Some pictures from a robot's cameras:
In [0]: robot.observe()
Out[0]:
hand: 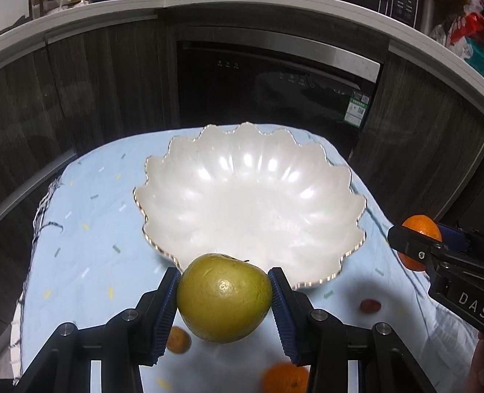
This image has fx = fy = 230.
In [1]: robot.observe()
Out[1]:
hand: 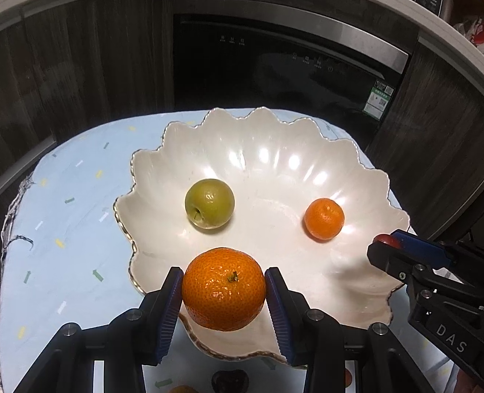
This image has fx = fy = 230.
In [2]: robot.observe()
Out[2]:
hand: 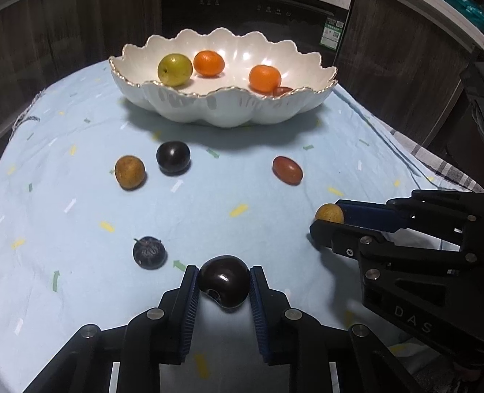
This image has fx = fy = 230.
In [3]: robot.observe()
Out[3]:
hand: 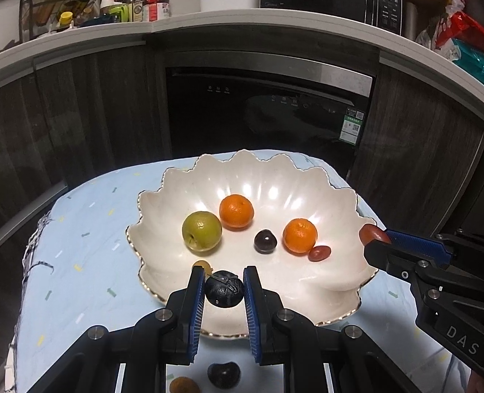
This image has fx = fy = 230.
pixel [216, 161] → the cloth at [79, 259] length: 24.7 cm.
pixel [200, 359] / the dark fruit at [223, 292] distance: 12.7 cm.
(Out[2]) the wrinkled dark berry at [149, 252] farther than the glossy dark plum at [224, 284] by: 2.4 cm.
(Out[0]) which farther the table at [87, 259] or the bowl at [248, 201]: The bowl.
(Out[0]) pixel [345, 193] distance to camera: 28.8 cm.
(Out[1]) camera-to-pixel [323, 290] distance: 19.3 cm.
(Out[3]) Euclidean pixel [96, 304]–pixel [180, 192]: 18.6 cm.
